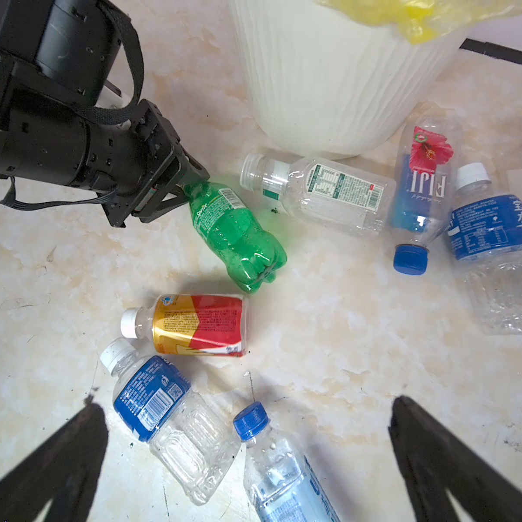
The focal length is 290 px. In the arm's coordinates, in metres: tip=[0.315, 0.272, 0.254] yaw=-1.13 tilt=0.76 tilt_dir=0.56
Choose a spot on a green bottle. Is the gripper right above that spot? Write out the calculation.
Green bottle: pixel (234, 235)
Where the gripper would land: (269, 362)
Error right in the picture ≈ -0.030 m
Error up in the picture ≈ 0.118 m
Picture right, in the arm's axes = (cos(yaw), sin(yaw)) = (cos(-1.13), sin(-1.13)) = (0.427, -0.904)
Picture up, in the arm's axes = (-sin(yaw), cos(yaw)) = (0.904, 0.427)
Move = error right × picture right + error up × picture up = -0.030 × (0.427, -0.904) + 0.118 × (0.904, 0.427) = (0.094, 0.078) m
Goal = tip + move = (0.315, 0.272) + (0.094, 0.078) = (0.409, 0.350) m
Length of the move = √(0.094² + 0.078²) = 0.122 m
Lined up (within 0.02 m)? 0.122 ≥ 0.02, so no
